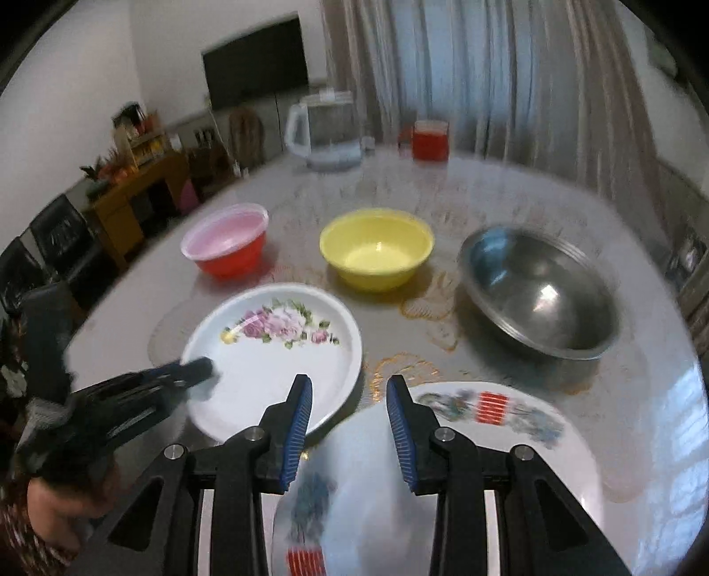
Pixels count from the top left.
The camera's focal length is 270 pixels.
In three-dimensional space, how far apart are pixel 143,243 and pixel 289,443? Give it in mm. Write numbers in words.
Two thousand nine hundred twenty millimetres
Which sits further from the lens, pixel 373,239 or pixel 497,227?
Pixel 373,239
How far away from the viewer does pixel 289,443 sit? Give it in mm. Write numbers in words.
Seventy-six millimetres
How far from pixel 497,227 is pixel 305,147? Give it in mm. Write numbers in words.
Four hundred sixty-four millimetres
